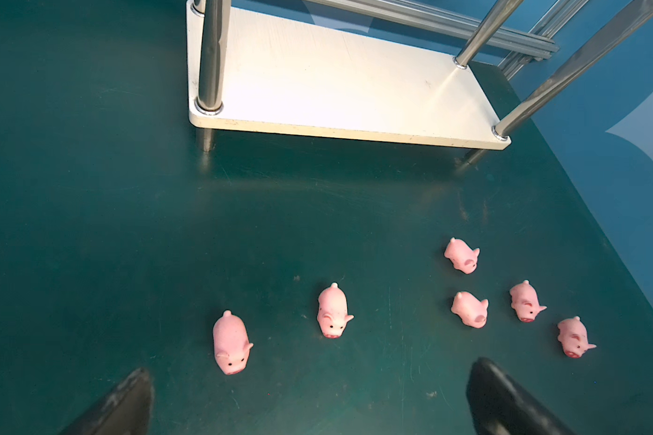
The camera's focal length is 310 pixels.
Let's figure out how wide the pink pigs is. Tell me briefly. The pink pigs measure 3.0 cm across.
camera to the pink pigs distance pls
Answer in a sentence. The distance between the camera and the pink pigs comes out to 27.8 cm.
